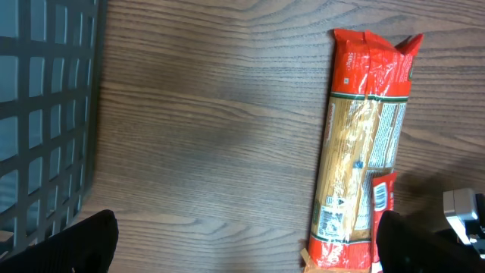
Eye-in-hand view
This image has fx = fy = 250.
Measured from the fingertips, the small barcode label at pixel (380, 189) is 251 millimetres away.
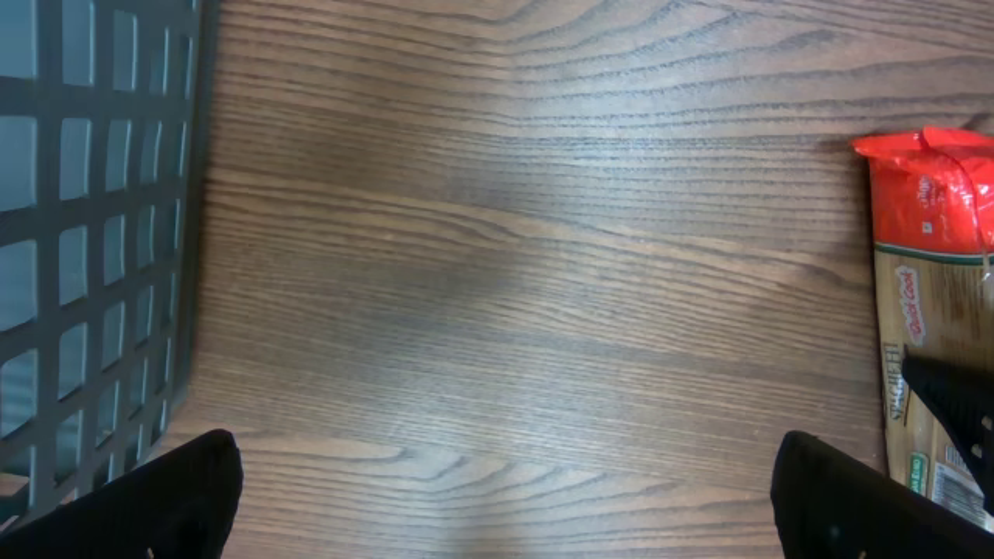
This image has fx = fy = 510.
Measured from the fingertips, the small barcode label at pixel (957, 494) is 324 millimetres away.
